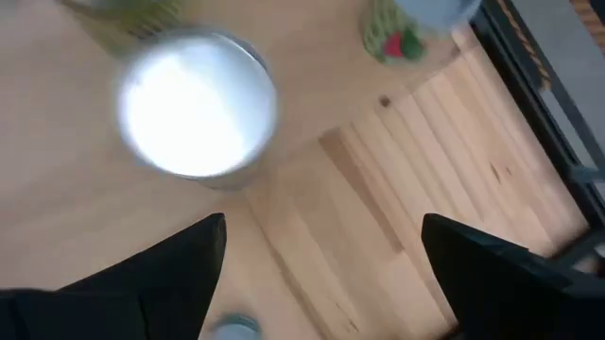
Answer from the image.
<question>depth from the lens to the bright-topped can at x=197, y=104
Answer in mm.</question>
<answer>130 millimeters, roughly.</answer>
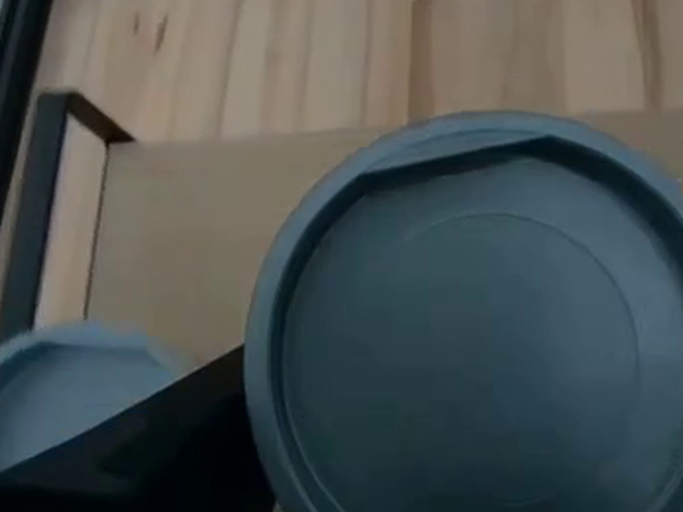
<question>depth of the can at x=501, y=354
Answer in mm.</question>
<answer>79 millimeters, roughly.</answer>
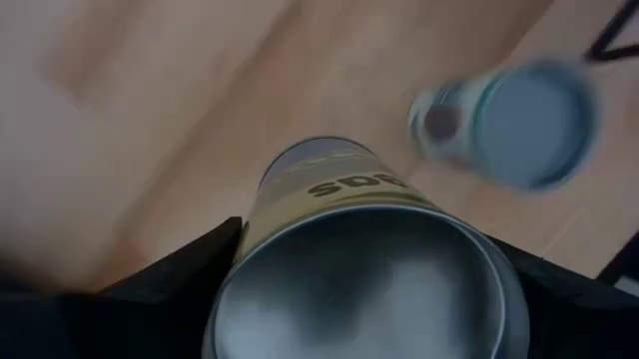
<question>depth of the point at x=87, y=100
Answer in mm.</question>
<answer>195 millimeters, roughly.</answer>
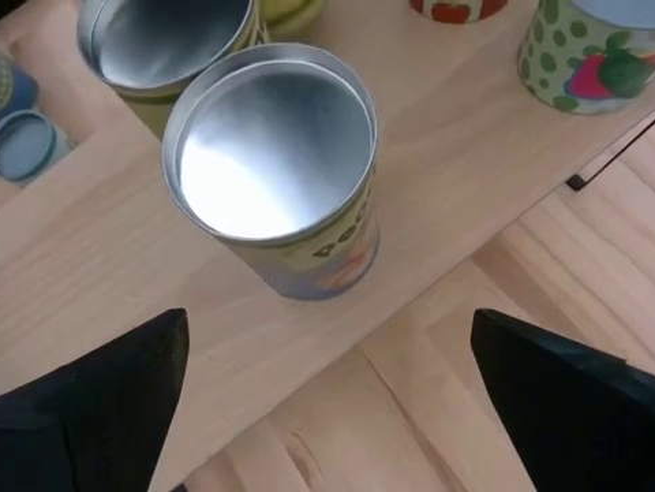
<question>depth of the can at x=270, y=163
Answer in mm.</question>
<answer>134 millimeters, roughly.</answer>
